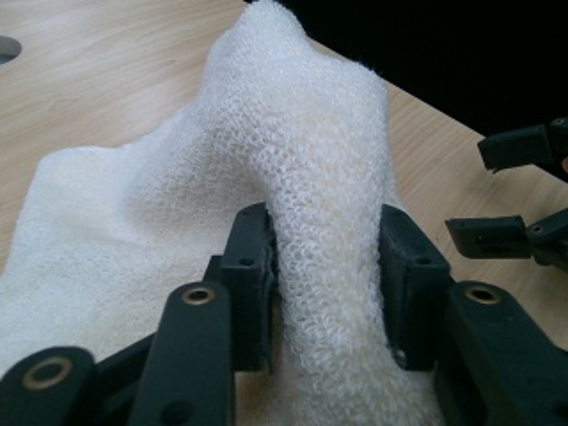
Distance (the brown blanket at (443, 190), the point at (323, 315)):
not found
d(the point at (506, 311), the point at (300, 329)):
39 mm
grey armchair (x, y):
not in the image
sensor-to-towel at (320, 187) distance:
90 mm
